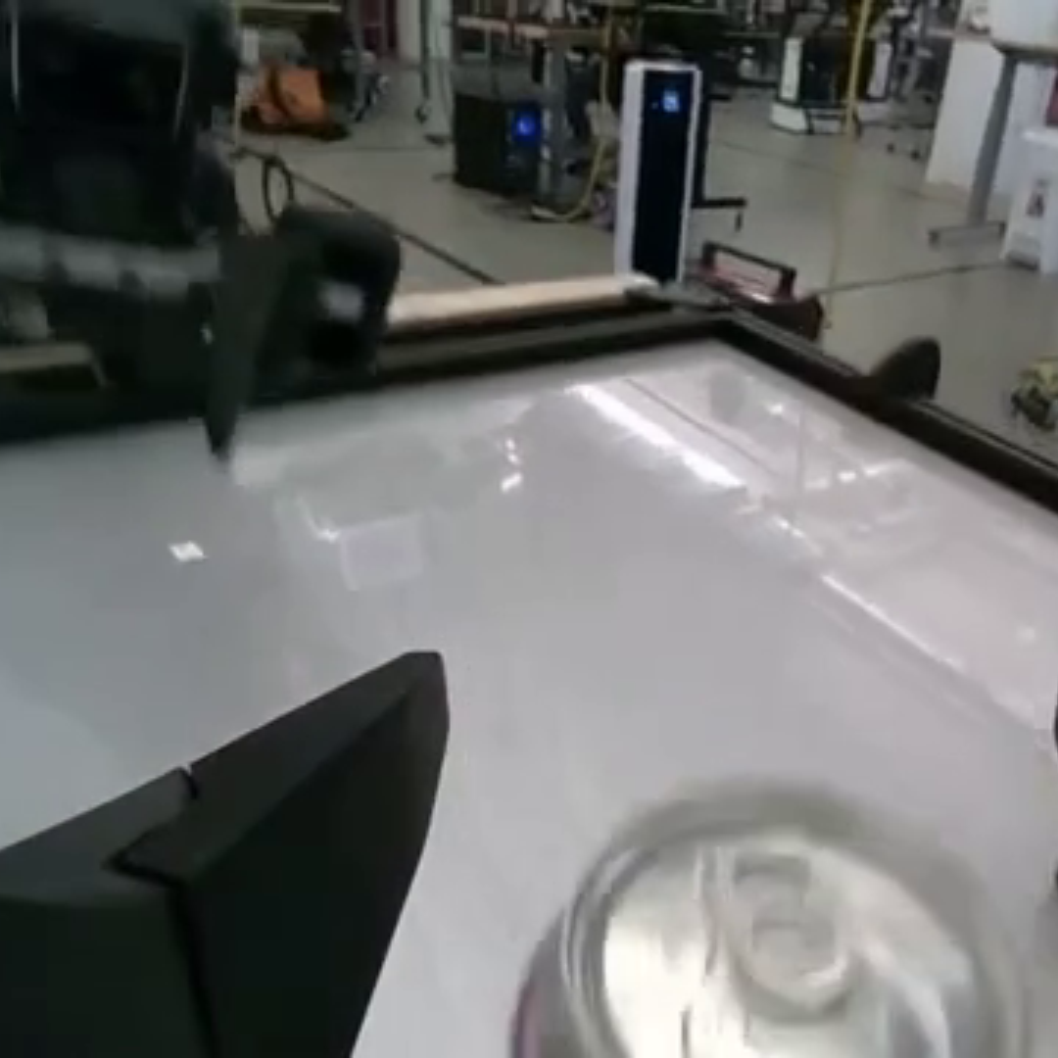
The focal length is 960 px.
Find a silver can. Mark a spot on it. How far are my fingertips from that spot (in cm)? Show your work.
Where the fingertips would meet: at (759, 694), depth ≈ 10.9 cm
Silver can: at (771, 930), depth ≈ 25.9 cm
Ahead = object depth − fingertip depth = 25.9 − 10.9 = 15.0 cm
Right of the fingertips ≈ 1.8 cm
Down from the fingertips ≈ 9.0 cm
Straight-line distance = √(ahead² + right² + down²) = √(15.0² + 1.8² + 9.0²) = 17.6 cm
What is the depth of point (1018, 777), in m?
0.323
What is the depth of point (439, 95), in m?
4.293
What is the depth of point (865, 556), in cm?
44.8
